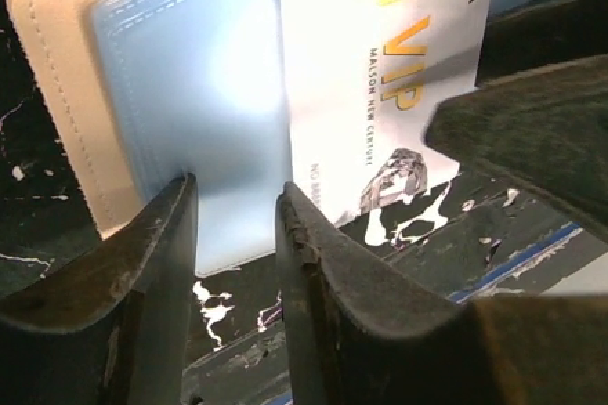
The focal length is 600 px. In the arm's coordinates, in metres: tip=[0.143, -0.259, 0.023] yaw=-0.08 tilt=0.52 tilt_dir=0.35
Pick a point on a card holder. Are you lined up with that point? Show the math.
Card holder: pixel (188, 28)
Where the gripper would land: (227, 182)
Error right in the picture ~ -0.008 m
Error up in the picture ~ 0.047 m
Picture right, in the arm's axes = (cos(yaw), sin(yaw)) = (cos(-0.08), sin(-0.08)) = (0.997, -0.080)
Picture up, in the arm's axes = (-sin(yaw), cos(yaw)) = (0.080, 0.997)
Move = error right * picture right + error up * picture up = -0.008 * (0.997, -0.080) + 0.047 * (0.080, 0.997) = (-0.004, 0.047) m
New position = tip + move = (0.143, -0.259) + (-0.004, 0.047) = (0.139, -0.212) m
Distance to move = sqrt((-0.004)**2 + 0.047**2) = 0.047 m
Lined up (within 0.02 m)? 0.047 >= 0.02, so no
